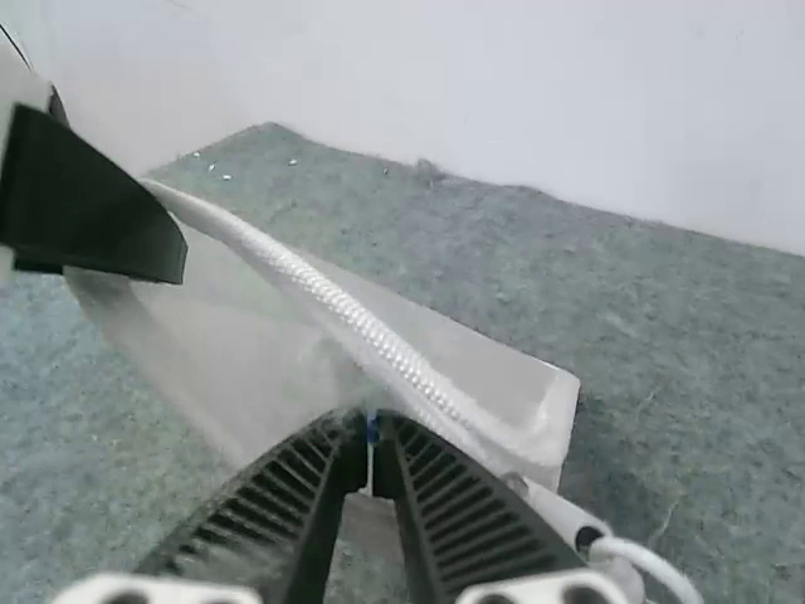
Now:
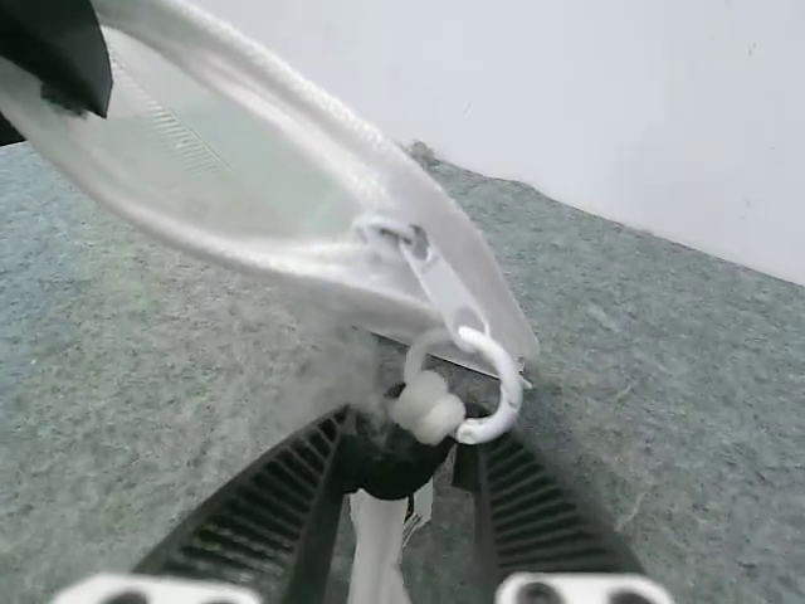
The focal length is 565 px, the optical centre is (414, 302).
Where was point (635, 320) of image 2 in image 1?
[654, 321]
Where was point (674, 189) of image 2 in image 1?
[681, 178]
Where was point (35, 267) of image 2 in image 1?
[81, 343]
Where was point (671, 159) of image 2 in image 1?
[673, 149]
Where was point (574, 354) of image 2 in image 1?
[595, 366]
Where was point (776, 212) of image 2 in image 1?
[786, 191]
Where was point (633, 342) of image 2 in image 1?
[653, 346]
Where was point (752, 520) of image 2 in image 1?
[782, 520]
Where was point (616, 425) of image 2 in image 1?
[643, 437]
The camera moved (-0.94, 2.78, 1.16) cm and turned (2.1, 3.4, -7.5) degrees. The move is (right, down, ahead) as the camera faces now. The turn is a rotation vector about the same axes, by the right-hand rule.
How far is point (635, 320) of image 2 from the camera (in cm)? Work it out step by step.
Match in image 1: (654, 321)
Lens distortion: small
With the camera's turn undone = (654, 321) rotated by (-2.1, -3.4, 7.5) degrees = (610, 369)
Parallax in y = 369 - 320 = 49 px
Pixels from centre = 369 - 302 = 67 px
Depth = (focal length × move down - pixels from centre × move ahead) / parallax = (565 × 2.78 - 67 × 1.16) / 49 = (1570.7 - 77.72) / 49 = 1492.98 / 49 = 30.5 cm
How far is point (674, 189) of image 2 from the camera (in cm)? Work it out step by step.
Match in image 1: (681, 178)
Lens distortion: small
With the camera's turn undone = (681, 178) rotated by (-2.1, -3.4, 7.5) degrees = (652, 235)
Parallax in y = 235 - 189 = 46 px
Pixels from centre = 235 - 302 = -67 px
Depth = (focal length × move down - pixels from centre × move ahead) / parallax = (565 × 2.78 - (-67) × 1.16) / 46 = (1570.7 - (-77.72)) / 46 = 1648.42 / 46 = 35.8 cm
